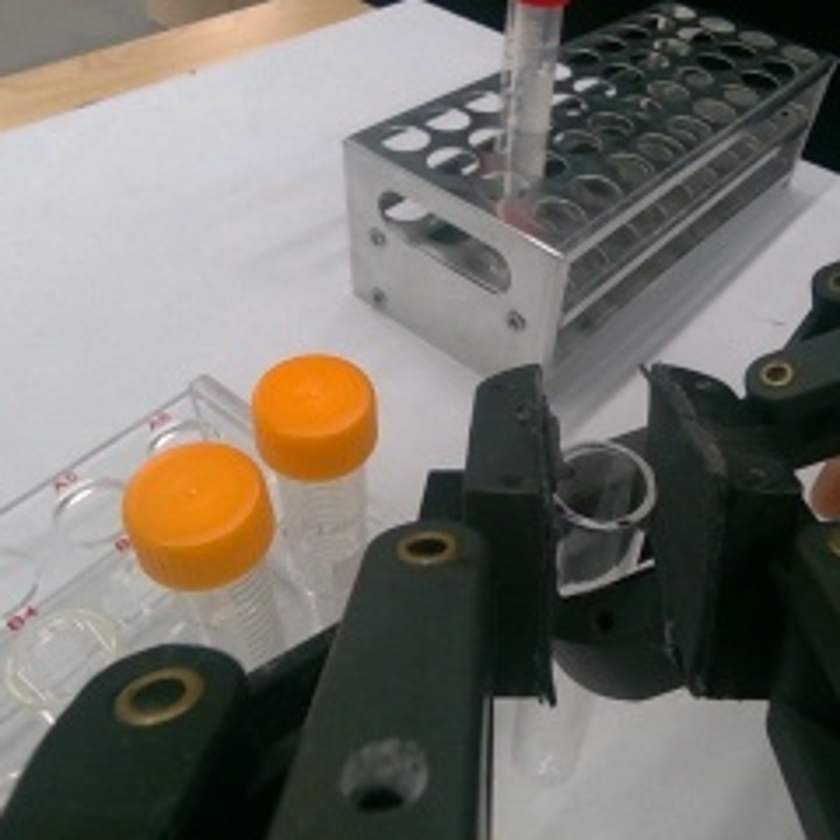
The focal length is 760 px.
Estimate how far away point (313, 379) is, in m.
0.131
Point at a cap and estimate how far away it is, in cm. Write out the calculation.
Location: (194, 505)
Opposite edges: (181, 450), (215, 586)
Size in pixels = √((215 − 181)² + (586 − 450)²) = 140 px
Physical size ≈ 2.1 cm
Depth = focal length × physical size ÷ size in pixels = 760 × 2.1 ÷ 140 = 11.4 cm
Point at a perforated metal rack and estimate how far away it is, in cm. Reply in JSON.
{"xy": [684, 92], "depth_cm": 33.6}
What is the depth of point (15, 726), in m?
0.138
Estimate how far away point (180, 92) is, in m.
0.438
